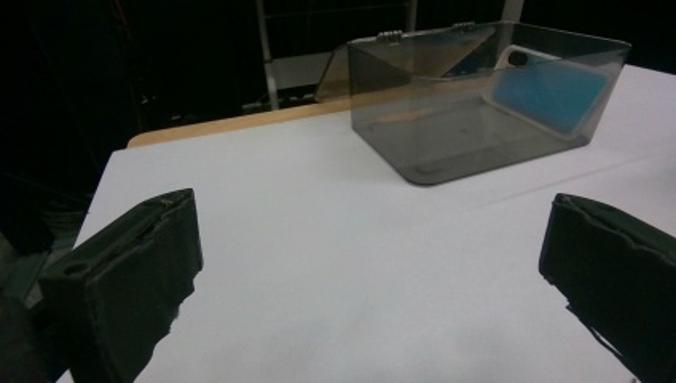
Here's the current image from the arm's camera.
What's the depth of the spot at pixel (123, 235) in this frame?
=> 6.5 cm
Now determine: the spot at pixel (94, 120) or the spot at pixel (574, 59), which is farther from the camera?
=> The spot at pixel (94, 120)
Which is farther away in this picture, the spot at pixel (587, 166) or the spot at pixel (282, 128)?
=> The spot at pixel (282, 128)
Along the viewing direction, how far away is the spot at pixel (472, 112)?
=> 28.6 cm
